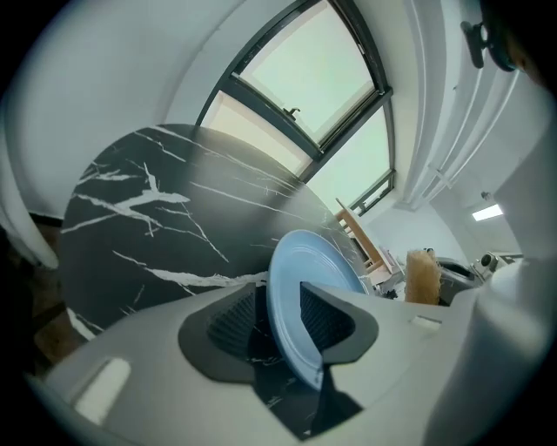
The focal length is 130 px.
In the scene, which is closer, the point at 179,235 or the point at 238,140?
the point at 179,235

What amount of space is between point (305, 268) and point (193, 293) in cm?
17.0

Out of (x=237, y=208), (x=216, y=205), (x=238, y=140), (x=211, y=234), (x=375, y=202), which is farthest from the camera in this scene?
(x=375, y=202)

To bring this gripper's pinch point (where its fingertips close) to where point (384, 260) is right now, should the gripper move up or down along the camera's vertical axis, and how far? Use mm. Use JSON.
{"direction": "down", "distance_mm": 275}

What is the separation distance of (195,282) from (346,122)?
1289mm

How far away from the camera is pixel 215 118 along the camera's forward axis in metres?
0.57

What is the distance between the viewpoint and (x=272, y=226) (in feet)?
0.80

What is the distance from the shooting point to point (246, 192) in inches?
10.18

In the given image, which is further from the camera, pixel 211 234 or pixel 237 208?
pixel 237 208

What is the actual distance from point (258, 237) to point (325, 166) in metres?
1.24

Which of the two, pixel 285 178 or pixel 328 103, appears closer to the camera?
pixel 285 178

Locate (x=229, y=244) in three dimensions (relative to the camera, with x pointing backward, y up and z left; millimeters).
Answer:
(-156, -30, 60)

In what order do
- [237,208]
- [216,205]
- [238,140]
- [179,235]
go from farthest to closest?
[238,140] > [237,208] > [216,205] > [179,235]

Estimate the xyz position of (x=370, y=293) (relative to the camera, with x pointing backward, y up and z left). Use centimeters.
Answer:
(-33.3, -23.2, -29.4)

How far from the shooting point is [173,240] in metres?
0.11

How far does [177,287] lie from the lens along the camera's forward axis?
0.09 metres

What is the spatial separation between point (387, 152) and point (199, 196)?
7.554ft

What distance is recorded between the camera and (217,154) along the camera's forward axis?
285 mm

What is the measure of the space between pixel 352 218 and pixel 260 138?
99.9 cm

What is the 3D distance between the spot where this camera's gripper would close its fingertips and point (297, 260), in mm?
104

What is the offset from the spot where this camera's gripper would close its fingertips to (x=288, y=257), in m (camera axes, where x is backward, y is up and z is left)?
(-0.088, -0.004, -0.009)

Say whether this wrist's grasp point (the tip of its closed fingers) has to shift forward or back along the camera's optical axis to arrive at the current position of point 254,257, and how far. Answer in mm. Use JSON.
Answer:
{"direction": "forward", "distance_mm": 58}

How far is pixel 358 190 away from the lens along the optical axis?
1.94m

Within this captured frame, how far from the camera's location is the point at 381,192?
2.63 meters

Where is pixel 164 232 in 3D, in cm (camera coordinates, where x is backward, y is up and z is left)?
(-11.0, -1.2, 11.7)

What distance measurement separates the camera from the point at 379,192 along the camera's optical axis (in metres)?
2.58

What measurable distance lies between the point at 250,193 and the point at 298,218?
14.5 cm
